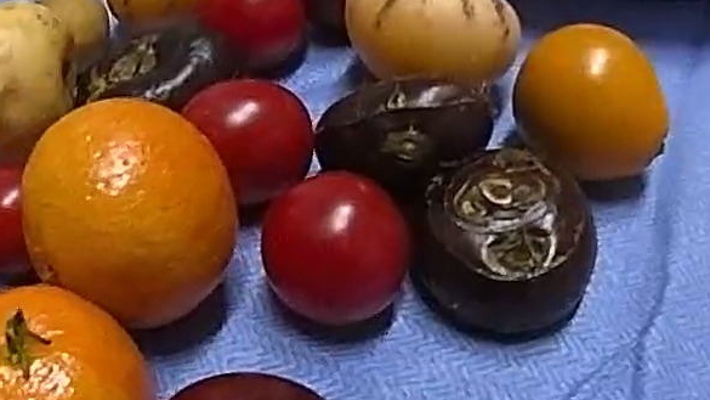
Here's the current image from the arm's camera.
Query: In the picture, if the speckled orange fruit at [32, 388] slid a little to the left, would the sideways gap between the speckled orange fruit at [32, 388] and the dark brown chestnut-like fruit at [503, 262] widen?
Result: yes
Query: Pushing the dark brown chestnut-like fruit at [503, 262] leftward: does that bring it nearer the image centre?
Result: yes
